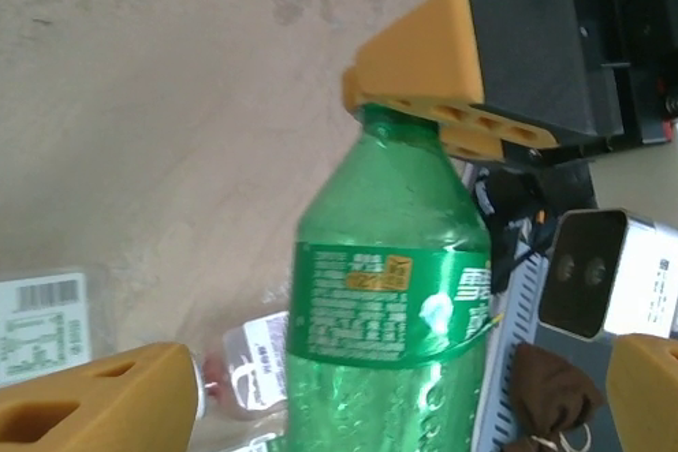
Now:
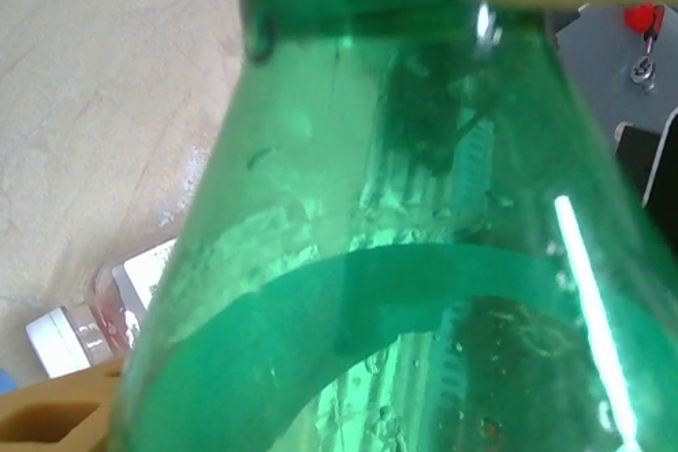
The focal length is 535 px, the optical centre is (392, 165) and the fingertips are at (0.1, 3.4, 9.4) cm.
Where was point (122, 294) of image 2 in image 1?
[227, 355]
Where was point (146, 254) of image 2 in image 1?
[253, 322]
